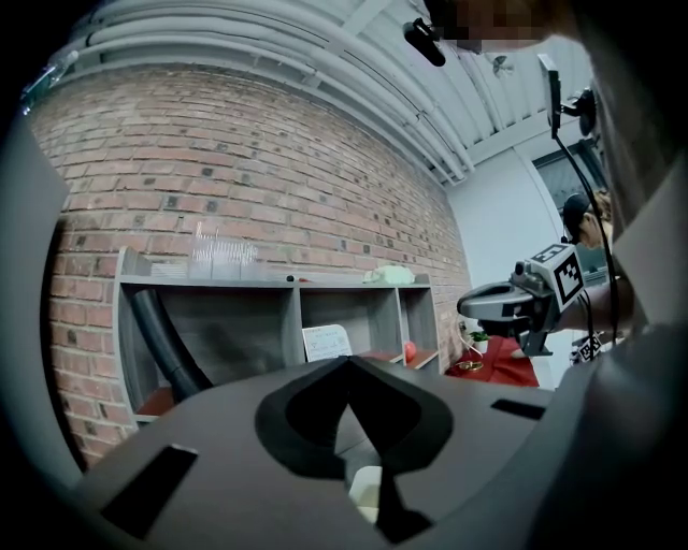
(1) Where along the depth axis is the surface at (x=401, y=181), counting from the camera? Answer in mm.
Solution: 1027 millimeters
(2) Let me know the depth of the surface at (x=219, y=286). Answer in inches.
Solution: 8.6 inches
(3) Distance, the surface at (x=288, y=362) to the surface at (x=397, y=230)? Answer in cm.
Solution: 77.1 centimeters
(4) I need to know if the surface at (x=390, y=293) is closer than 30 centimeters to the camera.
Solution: no
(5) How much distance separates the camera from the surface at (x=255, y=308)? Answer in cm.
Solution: 35.9 centimeters
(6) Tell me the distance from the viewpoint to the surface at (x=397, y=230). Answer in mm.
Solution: 817 millimeters
